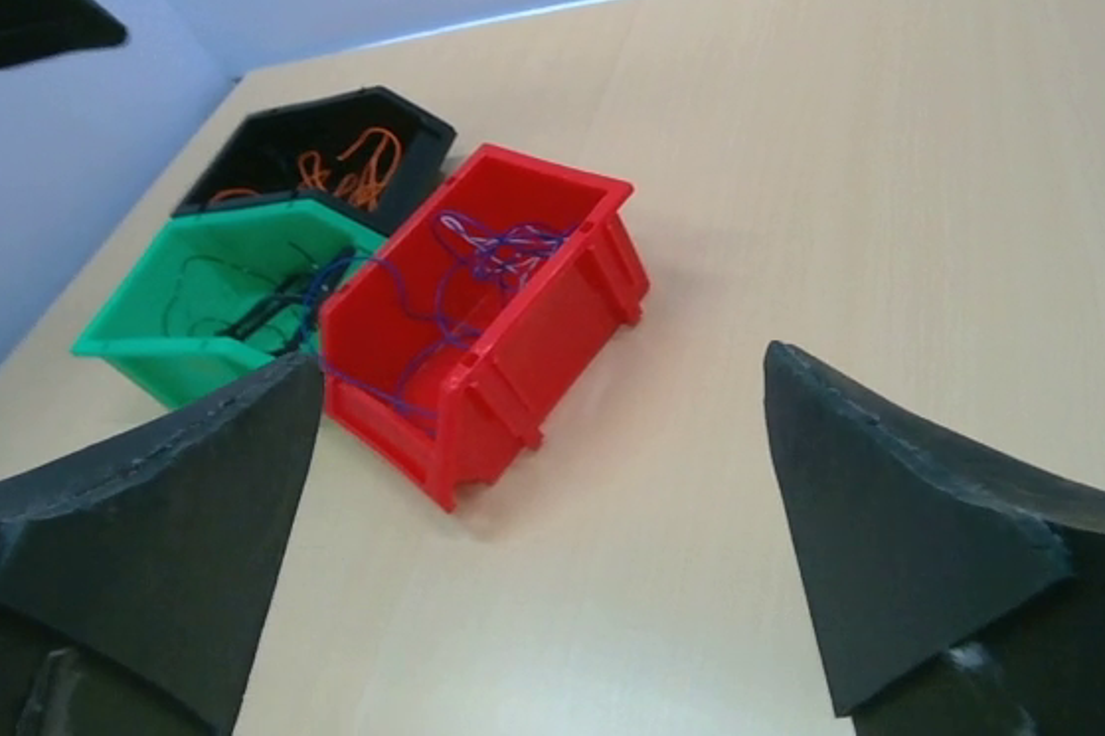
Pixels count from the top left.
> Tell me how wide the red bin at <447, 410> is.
~0.13 meters
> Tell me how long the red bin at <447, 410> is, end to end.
~0.19 meters
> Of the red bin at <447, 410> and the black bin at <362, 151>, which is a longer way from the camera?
The black bin
